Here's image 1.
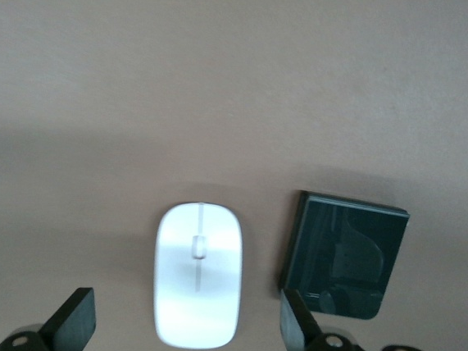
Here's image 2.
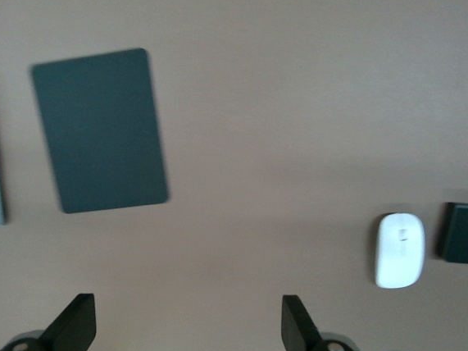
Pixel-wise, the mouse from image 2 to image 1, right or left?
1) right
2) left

2

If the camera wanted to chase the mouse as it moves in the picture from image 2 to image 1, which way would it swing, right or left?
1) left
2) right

1

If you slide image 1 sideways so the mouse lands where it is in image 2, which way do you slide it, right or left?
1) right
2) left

1

